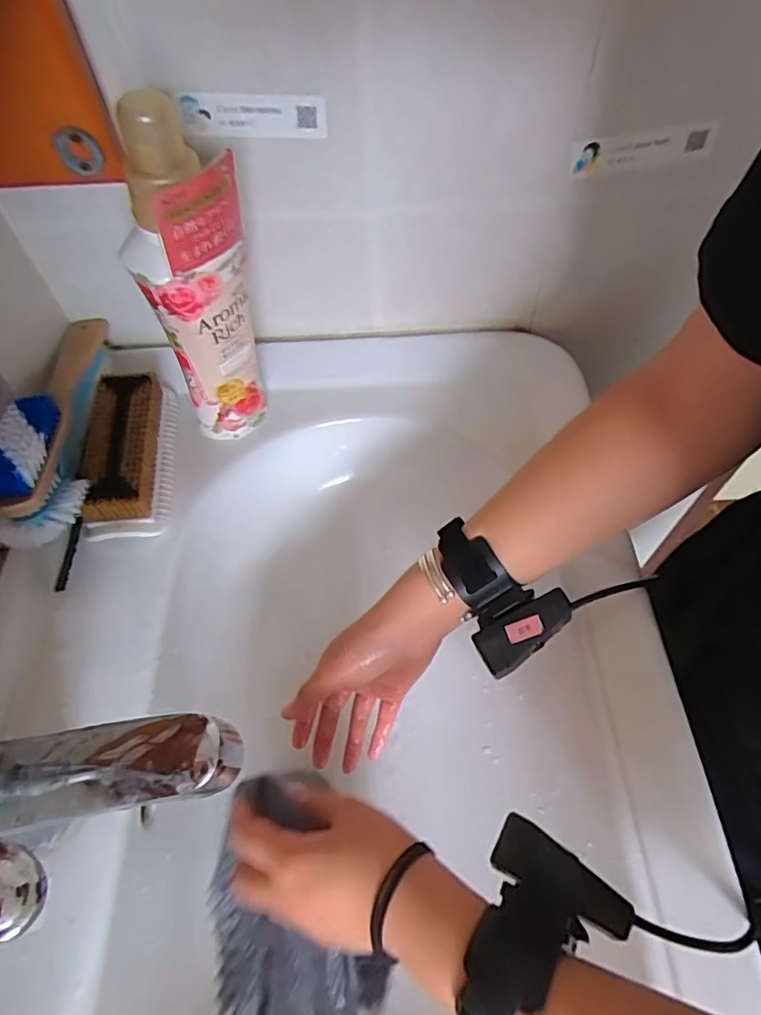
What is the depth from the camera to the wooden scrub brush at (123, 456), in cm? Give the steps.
Edge pixels: (134, 374), (122, 538)
True span across the line of sight ≈ 14.0 cm
Span in pixels = √((134 − 122)² + (538 − 374)²) = 164 px
Focal length ≈ 570 px
Depth = focal length × true span ÷ span in pixels = 570 × 14.0 ÷ 164 = 48.7 cm
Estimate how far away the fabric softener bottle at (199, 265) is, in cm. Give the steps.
Edge pixels: (164, 92), (211, 437)
True span across the line of sight ≈ 25.4 cm
Span in pixels = √((211 − 164)² + (437 − 92)²) = 348 px
Depth = focal length × true span ÷ span in pixels = 570 × 25.4 ÷ 348 = 41.6 cm
